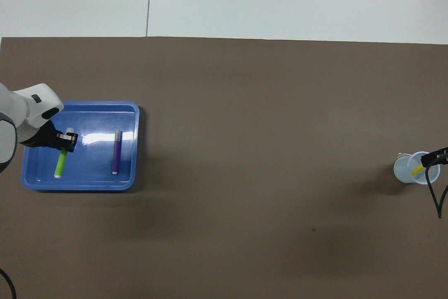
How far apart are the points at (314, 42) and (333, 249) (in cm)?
65.7
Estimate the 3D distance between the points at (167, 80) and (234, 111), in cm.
24.0
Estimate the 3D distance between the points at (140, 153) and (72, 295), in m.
0.444
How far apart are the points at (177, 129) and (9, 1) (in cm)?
72.8
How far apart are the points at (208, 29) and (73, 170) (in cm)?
61.1
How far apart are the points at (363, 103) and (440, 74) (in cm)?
27.5
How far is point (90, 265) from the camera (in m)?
0.820
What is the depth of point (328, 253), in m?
0.843
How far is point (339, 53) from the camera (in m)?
0.933
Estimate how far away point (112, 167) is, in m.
0.853
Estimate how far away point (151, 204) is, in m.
0.850
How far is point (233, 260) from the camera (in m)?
0.830
